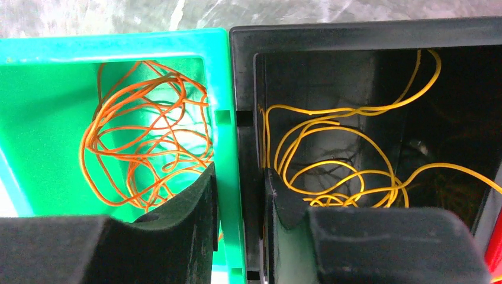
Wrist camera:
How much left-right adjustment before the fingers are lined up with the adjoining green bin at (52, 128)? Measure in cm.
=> left by 11.3 cm
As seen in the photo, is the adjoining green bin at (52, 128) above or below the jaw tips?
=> above
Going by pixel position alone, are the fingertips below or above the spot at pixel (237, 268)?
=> above
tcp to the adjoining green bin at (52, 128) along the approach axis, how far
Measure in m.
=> 0.019 m
